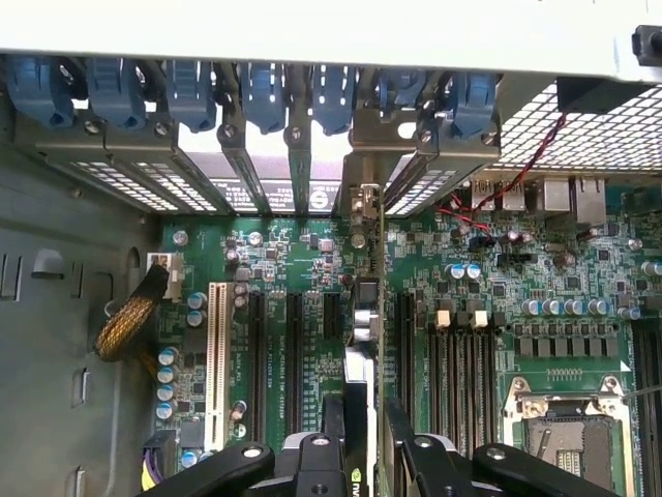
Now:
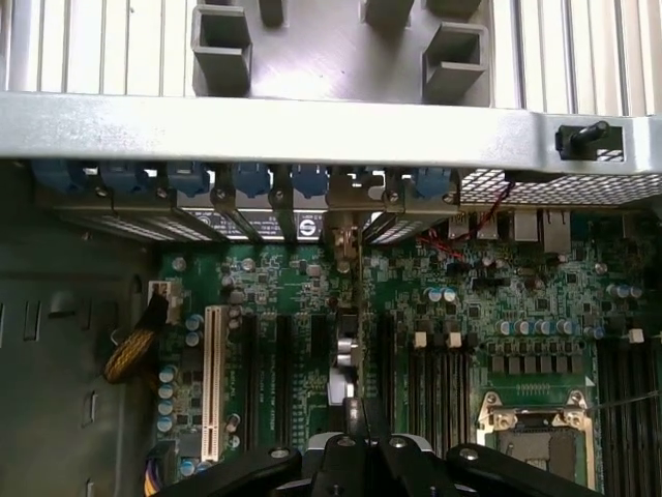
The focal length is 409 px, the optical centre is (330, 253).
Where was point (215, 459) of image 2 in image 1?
[219, 449]
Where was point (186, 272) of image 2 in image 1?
[188, 247]
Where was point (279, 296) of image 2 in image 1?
[289, 273]
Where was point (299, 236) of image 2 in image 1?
[310, 208]
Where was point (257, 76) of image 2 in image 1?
hidden
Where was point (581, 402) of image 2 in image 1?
[617, 388]
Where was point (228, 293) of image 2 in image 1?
[233, 269]
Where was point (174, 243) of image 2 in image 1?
[175, 215]
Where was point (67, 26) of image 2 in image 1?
out of view
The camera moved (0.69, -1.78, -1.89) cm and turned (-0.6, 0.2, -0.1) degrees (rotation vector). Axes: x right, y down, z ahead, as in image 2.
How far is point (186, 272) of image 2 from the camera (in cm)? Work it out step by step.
In image 1: (188, 247)
Lens distortion: small
With the camera's turn undone = (188, 247) rotated by (0.6, -0.2, 0.1) degrees = (186, 242)
Shift in y = 242 - 272 = -30 px
Pixels from centre = 242 - 253 = -11 px
Depth = (focal length * move down - pixels from centre * move ahead) / shift = (409 * (-1.78) - (-11) * (-1.89)) / (-30) = (-728.02 - 20.79) / (-30) = -748.81 / (-30) = 25.0 cm
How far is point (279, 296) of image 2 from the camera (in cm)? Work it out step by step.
In image 1: (289, 273)
Lens distortion: small
With the camera's turn undone = (289, 273) rotated by (0.6, -0.2, 0.1) degrees = (288, 269)
Shift in y = 269 - 296 = -27 px
Pixels from centre = 269 - 253 = 16 px
Depth = (focal length * move down - pixels from centre * move ahead) / shift = (409 * (-1.78) - 16 * (-1.89)) / (-27) = (-728.02 - (-30.24)) / (-27) = -697.78 / (-27) = 25.8 cm
